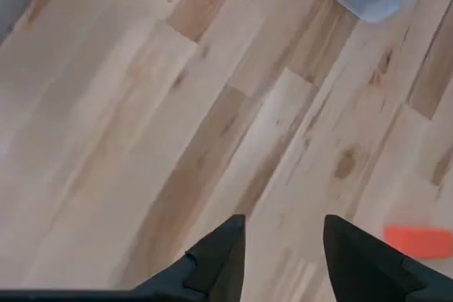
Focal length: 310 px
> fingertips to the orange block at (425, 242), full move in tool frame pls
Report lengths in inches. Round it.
right by 6, then down by 5, then forward by 7
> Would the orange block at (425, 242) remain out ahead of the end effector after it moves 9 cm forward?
Yes.
